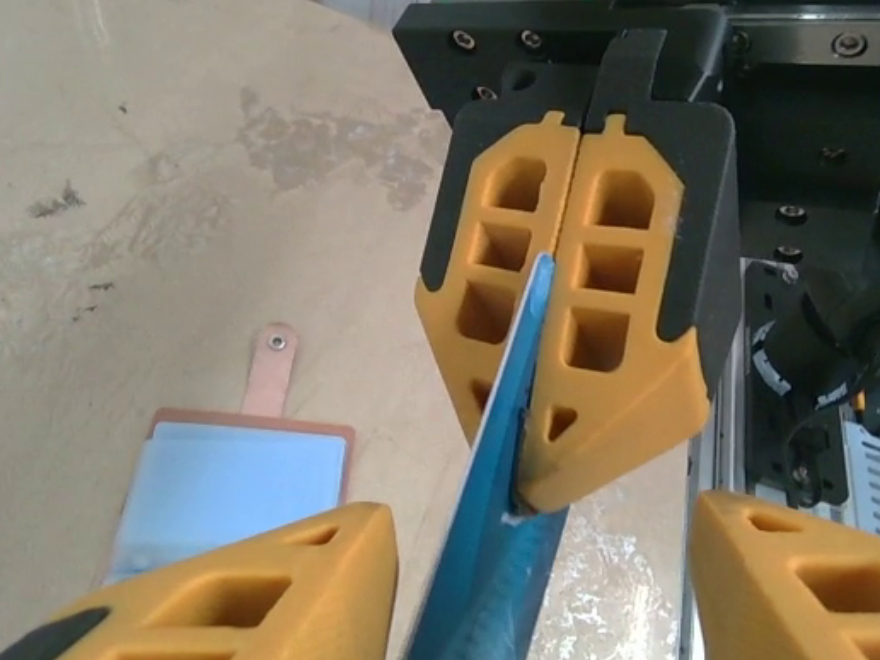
The fingertips would draw even with the card holder near (231, 490) after a forward move of 18.0 centimetres.
The left/right displacement of the blue credit card near (495, 558) relative to the tool tip is 0.7 centimetres to the left.
The side-to-side move that centers the gripper on the card holder near (231, 490) is 15.2 centimetres to the left.
